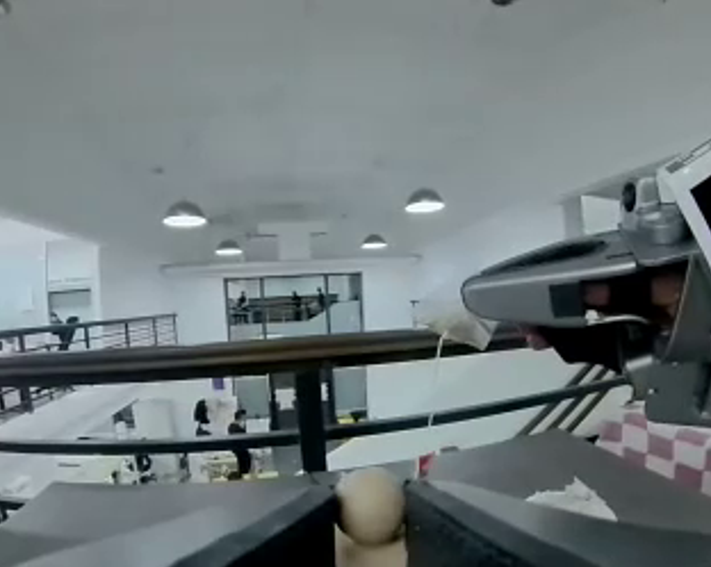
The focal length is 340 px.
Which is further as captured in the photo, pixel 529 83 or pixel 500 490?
pixel 529 83

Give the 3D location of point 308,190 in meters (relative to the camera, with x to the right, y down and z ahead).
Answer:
(-0.836, -1.683, 6.043)

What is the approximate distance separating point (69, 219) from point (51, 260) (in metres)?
1.322

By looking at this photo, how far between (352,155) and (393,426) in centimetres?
478.1

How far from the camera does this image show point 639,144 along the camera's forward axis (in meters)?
2.477

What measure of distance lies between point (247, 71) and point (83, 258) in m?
3.681

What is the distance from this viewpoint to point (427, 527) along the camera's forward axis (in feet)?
0.274

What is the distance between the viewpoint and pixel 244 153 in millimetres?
4767

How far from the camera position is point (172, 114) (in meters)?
3.596

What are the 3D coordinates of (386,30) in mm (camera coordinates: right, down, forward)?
(277, -2373, 2829)

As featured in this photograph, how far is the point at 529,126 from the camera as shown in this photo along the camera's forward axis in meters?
3.673

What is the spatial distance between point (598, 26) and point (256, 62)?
11.072ft

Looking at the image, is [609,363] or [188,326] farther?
[188,326]

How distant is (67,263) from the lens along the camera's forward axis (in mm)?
4358

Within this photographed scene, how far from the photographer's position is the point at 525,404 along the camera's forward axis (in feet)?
2.925

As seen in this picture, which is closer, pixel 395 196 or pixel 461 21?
pixel 461 21

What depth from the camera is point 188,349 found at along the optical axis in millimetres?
718

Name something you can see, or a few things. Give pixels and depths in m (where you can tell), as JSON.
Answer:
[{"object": "small red tag", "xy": [427, 463]}, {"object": "tea bag", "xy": [456, 326], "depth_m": 0.215}]
